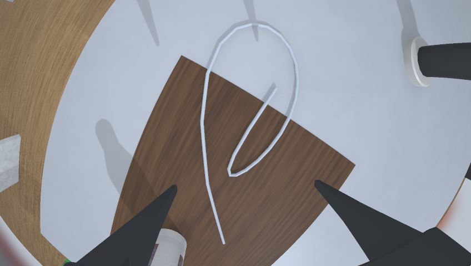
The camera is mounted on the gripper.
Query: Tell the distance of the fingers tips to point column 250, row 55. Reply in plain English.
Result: 14.5cm, roughly.
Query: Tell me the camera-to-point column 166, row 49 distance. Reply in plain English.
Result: About 19.3cm.
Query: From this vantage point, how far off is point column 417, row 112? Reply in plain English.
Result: Somewhere near 22.7cm.
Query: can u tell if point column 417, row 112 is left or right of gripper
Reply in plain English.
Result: Looks like right.
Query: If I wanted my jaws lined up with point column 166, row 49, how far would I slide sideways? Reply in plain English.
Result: Just about 8.6cm to the left.
